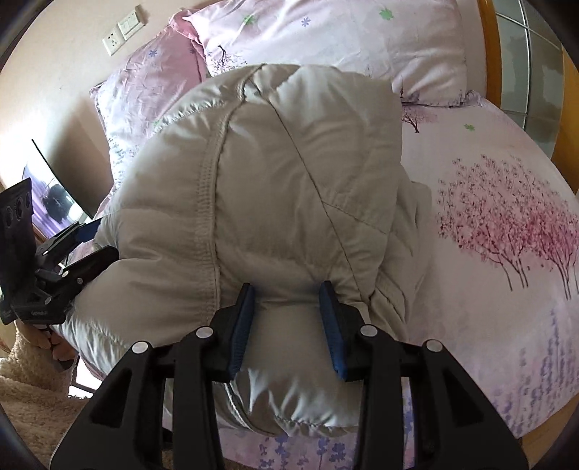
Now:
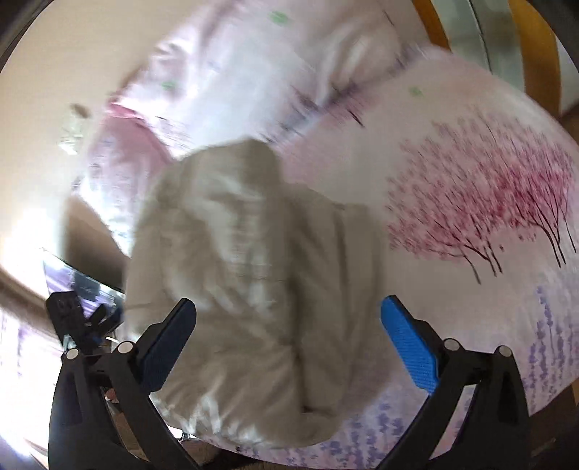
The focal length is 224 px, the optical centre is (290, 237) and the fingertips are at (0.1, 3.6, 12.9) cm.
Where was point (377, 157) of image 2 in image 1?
[431, 161]
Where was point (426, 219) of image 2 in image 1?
[471, 223]
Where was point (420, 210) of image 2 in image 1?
[466, 214]
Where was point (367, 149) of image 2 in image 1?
[422, 151]
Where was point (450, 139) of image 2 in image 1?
[495, 172]
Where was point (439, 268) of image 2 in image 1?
[479, 266]
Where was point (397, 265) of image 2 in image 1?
[444, 251]
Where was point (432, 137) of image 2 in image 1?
[481, 165]
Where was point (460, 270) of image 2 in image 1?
[497, 274]
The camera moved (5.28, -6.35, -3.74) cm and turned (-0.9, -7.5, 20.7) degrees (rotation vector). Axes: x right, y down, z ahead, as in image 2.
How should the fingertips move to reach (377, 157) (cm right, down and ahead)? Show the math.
Match in image 1: (431, 161)
Lens distortion: too large to triangulate
Estimated depth ≈ 23.8 cm
Right of the camera ≈ 10.3 cm
Down from the camera ≈ -9.4 cm
Offset = (right, down, depth) - fingertips = (10.3, -9.4, 23.8) - (0.1, 3.6, 12.9) = (10.2, -13.0, 10.9) cm
Between the fingers? no
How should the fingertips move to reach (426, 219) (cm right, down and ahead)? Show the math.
Match in image 1: (471, 223)
Lens distortion: too large to triangulate
Estimated depth ≈ 17.4 cm
Right of the camera ≈ 12.2 cm
Down from the camera ≈ -1.5 cm
Offset = (right, down, depth) - fingertips = (12.2, -1.5, 17.4) - (0.1, 3.6, 12.9) = (12.1, -5.1, 4.5) cm
Between the fingers? no
